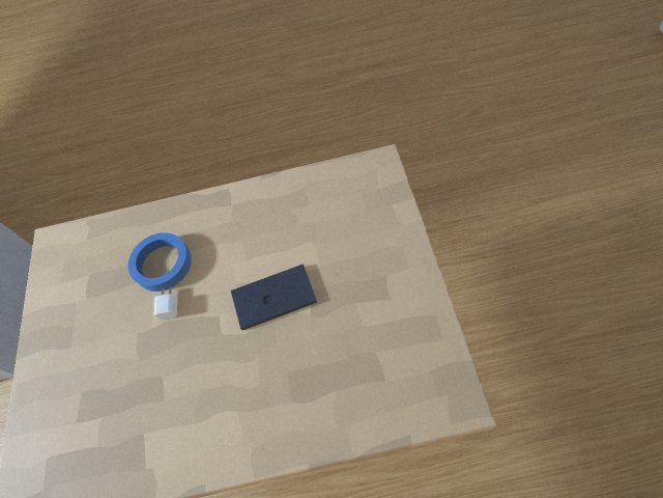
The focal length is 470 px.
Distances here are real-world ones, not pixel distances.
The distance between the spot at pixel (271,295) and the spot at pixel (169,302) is 16.7 cm.
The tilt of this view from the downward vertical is 30°.
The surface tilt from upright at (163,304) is 89°.
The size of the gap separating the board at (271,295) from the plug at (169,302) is 9.3 cm.
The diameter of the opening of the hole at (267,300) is 1.7 cm.
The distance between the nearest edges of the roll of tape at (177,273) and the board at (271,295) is 9.5 cm.
